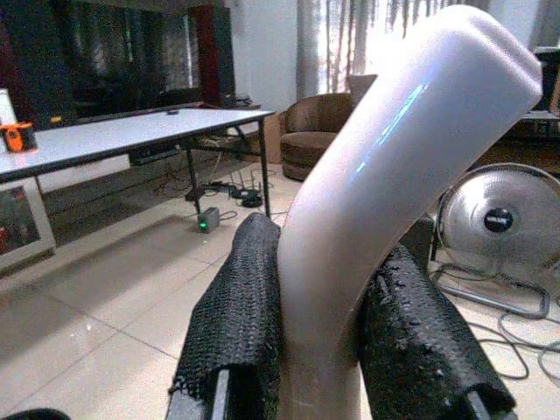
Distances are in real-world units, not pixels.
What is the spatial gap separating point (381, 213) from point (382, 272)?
14 mm

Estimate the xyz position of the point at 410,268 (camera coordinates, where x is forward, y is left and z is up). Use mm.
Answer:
(71, -26, -12)

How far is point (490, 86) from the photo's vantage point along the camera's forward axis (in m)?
0.06

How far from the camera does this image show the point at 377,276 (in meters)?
0.07

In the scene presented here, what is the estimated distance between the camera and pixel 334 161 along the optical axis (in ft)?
0.22

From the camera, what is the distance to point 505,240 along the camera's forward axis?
121.6cm

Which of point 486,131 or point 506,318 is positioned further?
point 506,318

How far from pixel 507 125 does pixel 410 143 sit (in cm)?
1.9

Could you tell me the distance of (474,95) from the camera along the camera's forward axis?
6.0cm

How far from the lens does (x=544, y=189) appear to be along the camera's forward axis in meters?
1.16

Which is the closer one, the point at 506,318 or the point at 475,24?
the point at 475,24

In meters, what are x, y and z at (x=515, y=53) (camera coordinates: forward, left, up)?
(0.062, -0.041, 0.027)

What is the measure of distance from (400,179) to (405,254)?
0.02 m

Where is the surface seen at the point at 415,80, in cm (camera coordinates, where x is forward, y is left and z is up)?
(6.3, -2.4, 2.2)

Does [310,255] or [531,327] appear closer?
[310,255]

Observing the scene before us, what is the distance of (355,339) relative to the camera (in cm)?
7.3

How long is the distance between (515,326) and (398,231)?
1361mm

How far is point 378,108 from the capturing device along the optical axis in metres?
0.07

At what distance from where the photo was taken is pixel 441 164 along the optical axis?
0.206 feet

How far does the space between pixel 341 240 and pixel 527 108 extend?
0.133 ft
